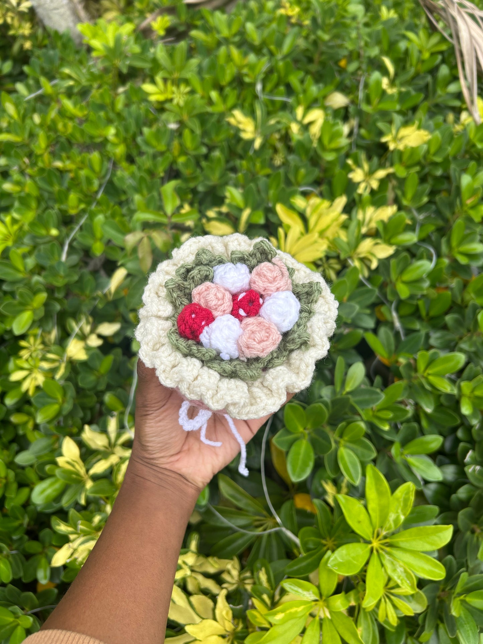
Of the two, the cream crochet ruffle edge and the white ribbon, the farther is the white ribbon.
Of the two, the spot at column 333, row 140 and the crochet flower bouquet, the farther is the spot at column 333, row 140.
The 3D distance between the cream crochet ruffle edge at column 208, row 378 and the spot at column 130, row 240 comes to 19.4 cm.
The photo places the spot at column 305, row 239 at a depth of 41.7 cm.
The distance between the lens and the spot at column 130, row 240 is 42.9 cm.
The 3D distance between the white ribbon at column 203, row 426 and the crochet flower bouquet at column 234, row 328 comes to 8.9 cm.
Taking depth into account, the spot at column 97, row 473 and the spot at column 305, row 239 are 27.3 cm apart.
